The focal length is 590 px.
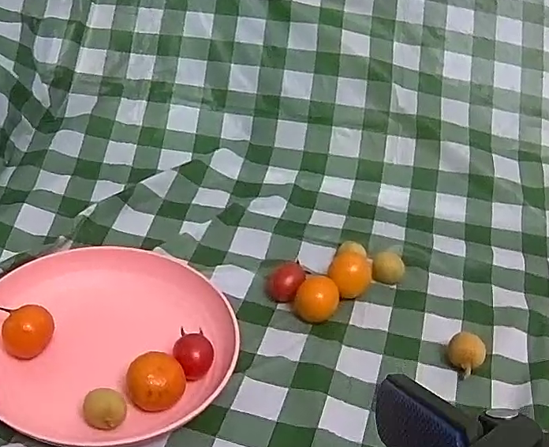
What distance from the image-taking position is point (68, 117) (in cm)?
62.8

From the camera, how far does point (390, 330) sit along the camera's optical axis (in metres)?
0.466

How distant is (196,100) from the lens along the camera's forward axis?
2.176 feet

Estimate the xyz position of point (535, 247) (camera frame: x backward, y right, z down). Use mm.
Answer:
(-559, 266, 23)

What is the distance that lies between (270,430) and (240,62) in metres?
0.434

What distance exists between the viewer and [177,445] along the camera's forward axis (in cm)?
35.6

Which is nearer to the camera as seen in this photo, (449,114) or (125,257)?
(125,257)

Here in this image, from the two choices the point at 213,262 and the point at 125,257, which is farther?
the point at 213,262

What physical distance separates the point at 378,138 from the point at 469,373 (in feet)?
0.971

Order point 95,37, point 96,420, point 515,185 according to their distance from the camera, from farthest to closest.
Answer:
point 95,37 > point 515,185 > point 96,420

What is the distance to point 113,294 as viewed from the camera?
0.458 m

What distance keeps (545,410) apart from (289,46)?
18.47 inches

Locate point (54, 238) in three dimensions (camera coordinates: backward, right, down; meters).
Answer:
(-0.519, -0.202, 0.014)

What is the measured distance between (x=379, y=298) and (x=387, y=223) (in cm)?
10.5

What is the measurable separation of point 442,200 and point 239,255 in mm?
227

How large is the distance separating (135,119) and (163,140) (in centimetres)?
4.3

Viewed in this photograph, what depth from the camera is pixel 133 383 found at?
36.4 cm

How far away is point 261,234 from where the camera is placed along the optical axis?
55.3 centimetres

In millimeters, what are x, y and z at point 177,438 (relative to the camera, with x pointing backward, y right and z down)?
(-361, -60, 139)

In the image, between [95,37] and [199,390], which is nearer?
[199,390]

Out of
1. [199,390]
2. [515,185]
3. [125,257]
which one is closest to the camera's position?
[199,390]

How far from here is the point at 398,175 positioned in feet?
2.045

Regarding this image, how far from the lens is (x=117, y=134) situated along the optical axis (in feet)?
2.073
